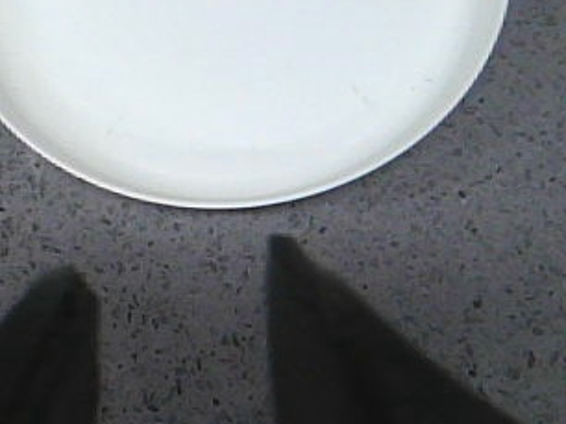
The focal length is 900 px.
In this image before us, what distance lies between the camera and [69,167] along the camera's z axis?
0.26 metres

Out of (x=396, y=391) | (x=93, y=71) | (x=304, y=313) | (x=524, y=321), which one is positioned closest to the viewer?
(x=396, y=391)

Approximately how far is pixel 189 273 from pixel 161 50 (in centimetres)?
7.7

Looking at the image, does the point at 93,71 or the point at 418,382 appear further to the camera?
the point at 93,71

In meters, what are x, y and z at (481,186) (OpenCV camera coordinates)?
(0.060, -0.008, 0.288)

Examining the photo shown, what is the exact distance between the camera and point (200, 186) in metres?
0.28

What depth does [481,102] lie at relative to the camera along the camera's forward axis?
0.30m

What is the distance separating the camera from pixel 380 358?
95 millimetres

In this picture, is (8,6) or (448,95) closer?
(448,95)

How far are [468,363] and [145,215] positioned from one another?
103 mm

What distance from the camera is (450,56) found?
0.29 meters

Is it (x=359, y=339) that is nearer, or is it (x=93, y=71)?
(x=359, y=339)

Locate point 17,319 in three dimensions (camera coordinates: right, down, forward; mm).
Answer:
(-29, 12, 99)

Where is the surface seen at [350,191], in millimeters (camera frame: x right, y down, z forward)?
(21, -6, 286)

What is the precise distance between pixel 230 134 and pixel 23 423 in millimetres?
211

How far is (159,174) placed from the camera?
0.912 ft

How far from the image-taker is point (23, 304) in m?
0.10

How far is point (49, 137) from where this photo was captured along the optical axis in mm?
275

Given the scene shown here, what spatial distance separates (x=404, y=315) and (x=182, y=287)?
0.213 feet

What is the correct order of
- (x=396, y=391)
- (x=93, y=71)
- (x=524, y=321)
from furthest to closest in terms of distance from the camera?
(x=93, y=71), (x=524, y=321), (x=396, y=391)

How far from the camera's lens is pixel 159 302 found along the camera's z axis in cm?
27.2

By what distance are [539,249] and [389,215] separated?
0.143 ft

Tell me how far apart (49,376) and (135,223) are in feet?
0.62
